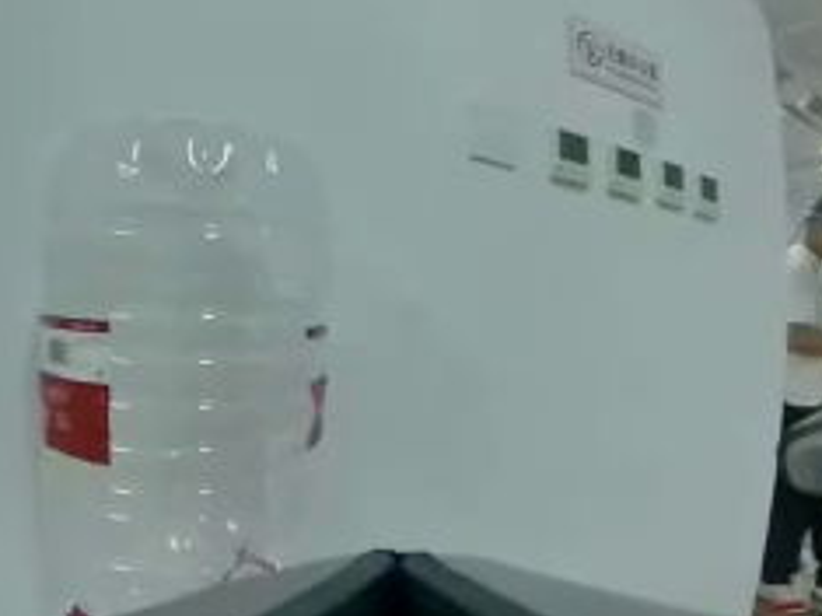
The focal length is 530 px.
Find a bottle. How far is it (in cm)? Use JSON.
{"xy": [176, 365], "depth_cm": 34.3}
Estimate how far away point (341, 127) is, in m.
0.661
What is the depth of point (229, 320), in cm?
35.8
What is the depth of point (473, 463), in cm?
74.7
